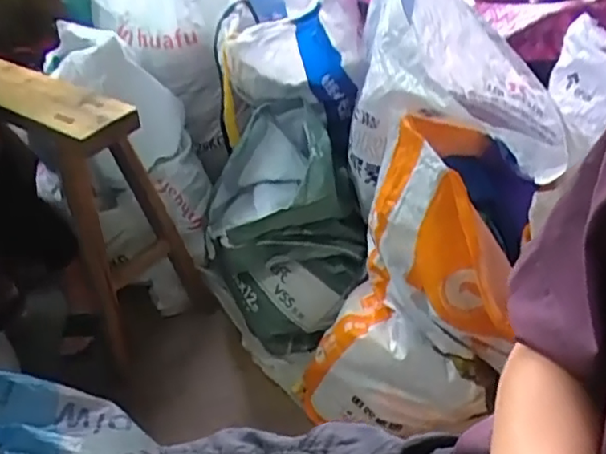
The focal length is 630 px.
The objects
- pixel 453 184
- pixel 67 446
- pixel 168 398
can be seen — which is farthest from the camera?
pixel 168 398

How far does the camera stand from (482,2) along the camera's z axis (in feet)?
5.059

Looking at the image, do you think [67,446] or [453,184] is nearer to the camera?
[453,184]

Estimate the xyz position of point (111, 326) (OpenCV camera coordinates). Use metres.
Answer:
(-0.449, 0.235, 1.473)

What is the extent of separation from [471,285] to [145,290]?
847 millimetres

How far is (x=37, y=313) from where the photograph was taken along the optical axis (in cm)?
163.4

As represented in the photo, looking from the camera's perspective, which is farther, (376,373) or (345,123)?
(345,123)

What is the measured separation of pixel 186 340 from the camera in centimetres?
151.6

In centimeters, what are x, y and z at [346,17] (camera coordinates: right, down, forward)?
(9.1, -44.1, 133.0)

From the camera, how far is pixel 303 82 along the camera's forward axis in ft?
4.580

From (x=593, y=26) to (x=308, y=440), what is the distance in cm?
99.0

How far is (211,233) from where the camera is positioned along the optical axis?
134.0 cm

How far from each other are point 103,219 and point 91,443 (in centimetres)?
50.2

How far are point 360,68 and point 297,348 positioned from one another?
0.654 meters

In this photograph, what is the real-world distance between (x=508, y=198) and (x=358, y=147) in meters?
0.297

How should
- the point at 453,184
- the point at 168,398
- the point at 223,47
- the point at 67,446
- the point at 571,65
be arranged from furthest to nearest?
1. the point at 168,398
2. the point at 223,47
3. the point at 571,65
4. the point at 67,446
5. the point at 453,184

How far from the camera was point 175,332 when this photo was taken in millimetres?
1535

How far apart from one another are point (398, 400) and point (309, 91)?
0.686m

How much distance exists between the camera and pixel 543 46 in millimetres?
1261

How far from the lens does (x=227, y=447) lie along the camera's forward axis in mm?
556

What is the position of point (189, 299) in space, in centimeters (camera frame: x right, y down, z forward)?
(-29.0, 18.6, 161.3)

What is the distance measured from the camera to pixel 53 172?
163.6 centimetres

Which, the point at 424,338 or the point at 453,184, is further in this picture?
the point at 424,338
